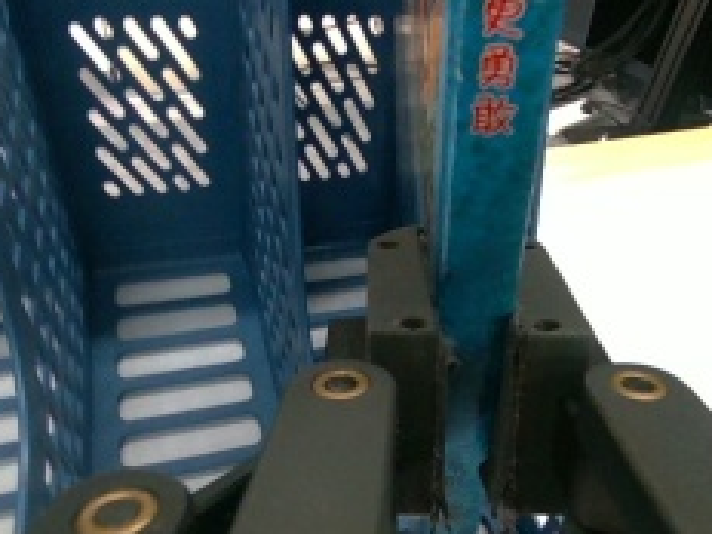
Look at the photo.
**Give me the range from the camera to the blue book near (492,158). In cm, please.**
7.5 cm

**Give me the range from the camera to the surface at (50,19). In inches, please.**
10.9 in

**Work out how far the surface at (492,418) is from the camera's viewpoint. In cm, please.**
9.6 cm

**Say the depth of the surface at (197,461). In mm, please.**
285 mm

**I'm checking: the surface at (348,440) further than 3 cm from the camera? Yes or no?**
yes

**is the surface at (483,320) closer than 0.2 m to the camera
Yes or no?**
yes

